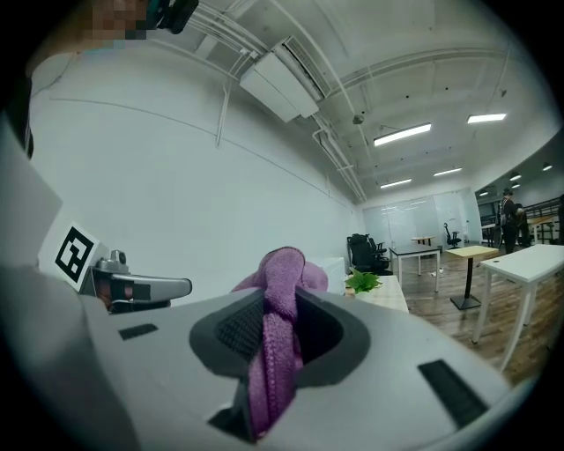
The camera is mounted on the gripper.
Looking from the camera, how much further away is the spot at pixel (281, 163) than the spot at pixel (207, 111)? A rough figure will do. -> 74 cm
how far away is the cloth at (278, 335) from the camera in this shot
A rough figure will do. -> 7 cm
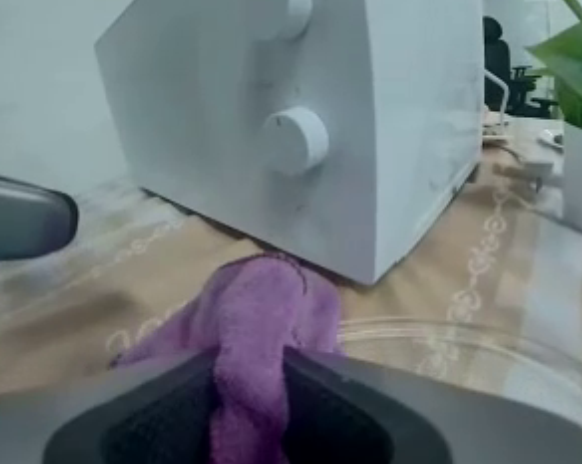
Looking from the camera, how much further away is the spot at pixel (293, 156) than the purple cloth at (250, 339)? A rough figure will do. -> 7 cm
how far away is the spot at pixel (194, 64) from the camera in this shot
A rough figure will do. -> 22 cm
